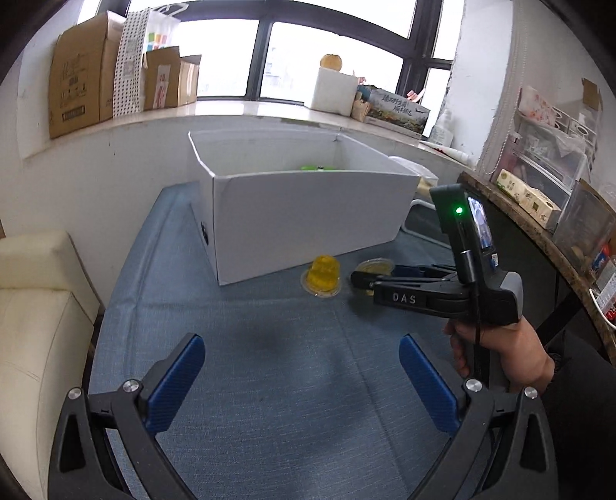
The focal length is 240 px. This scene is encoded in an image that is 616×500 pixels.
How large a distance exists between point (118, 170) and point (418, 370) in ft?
2.05

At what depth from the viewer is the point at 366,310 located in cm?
25.3

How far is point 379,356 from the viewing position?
211mm

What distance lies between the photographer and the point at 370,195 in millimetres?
268

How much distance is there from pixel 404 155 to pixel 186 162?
0.56 meters

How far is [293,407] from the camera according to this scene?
0.16 metres

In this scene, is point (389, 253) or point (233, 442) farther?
point (389, 253)

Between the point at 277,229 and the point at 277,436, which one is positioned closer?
the point at 277,436

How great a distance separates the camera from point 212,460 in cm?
11.7

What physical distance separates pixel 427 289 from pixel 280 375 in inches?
5.43

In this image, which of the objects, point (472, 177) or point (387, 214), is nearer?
point (387, 214)

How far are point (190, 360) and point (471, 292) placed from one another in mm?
185

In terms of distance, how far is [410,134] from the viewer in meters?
0.81

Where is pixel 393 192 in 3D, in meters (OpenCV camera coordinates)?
(0.118, -0.098, 0.287)

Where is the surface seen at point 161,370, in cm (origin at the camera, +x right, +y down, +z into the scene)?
(-5.6, 4.1, 7.4)

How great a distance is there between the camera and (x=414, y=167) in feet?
1.28

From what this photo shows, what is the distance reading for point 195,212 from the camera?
0.30 m

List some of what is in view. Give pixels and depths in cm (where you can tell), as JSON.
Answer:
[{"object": "green snack packet", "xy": [318, 168]}, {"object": "pale cup", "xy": [375, 265], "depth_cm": 25.0}, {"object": "blue cloth table", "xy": [277, 365], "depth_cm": 18.9}, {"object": "orange cup", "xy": [322, 274], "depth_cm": 25.0}, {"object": "cream sofa", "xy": [35, 308]}, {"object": "white cardboard box", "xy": [308, 215], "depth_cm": 23.8}]
